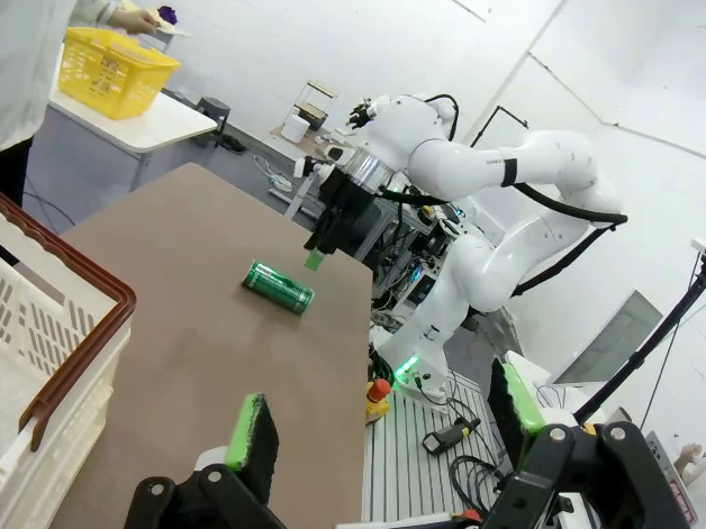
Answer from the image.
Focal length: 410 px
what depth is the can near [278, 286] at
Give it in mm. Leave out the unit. 746
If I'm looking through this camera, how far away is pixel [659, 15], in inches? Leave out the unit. 97.8
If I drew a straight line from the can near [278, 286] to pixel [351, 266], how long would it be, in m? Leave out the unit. 0.359
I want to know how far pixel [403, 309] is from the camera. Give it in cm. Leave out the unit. 298.7
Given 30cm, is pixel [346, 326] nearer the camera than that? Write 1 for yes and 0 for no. 0
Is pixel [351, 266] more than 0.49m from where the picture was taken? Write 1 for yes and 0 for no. 1
